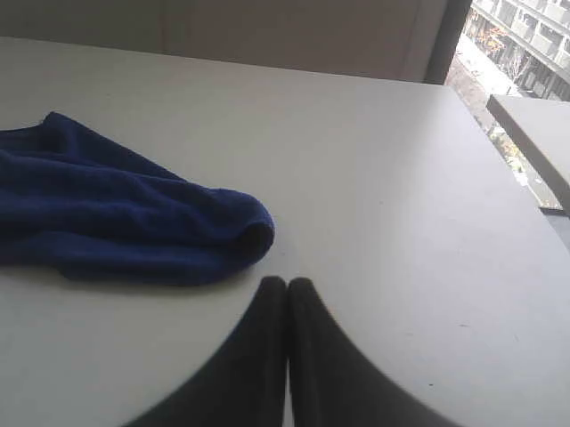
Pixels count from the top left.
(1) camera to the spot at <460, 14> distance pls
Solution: 38.8 inches
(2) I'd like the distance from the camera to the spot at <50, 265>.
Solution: 12.7 inches
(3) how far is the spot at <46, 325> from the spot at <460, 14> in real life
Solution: 39.8 inches
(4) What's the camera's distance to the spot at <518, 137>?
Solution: 23.7 inches
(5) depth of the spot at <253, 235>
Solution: 13.8 inches
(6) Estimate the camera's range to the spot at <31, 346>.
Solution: 10.6 inches
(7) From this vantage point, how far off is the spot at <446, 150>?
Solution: 20.6 inches
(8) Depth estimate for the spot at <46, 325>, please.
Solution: 11.1 inches
